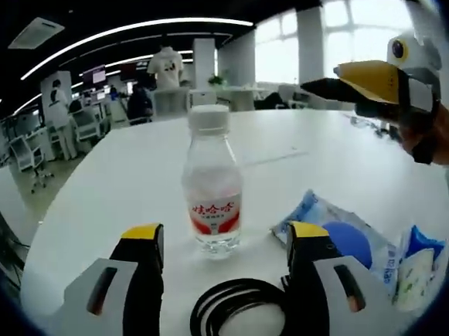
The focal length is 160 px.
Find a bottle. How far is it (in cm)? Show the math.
Pixel: (212, 179)
Endpoints: (183, 186), (240, 176)
Size in the image = √((240 - 183)² + (186 - 176)²) = 58 px
Actual size ≈ 4.8 cm
Depth = focal length · actual size / size in the image = 160 · 4.8 / 58 = 13.2 cm
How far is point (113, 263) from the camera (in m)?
0.053
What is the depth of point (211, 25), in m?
3.704
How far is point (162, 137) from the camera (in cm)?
61.2
